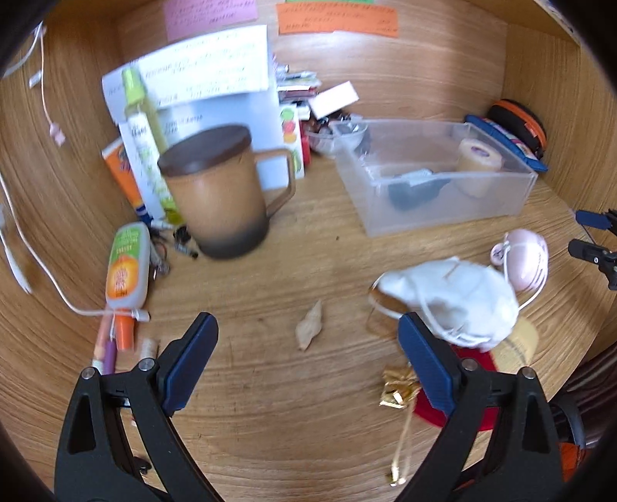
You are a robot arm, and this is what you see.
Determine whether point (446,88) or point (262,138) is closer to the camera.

It's point (262,138).

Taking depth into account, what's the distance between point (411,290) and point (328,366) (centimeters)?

Roughly 8.1 cm.

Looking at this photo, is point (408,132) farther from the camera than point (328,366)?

Yes

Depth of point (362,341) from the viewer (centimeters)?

Close to 17.2 cm.

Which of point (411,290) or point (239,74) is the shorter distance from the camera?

Point (411,290) is nearer the lens.

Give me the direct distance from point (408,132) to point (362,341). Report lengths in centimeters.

Approximately 30.1 cm.

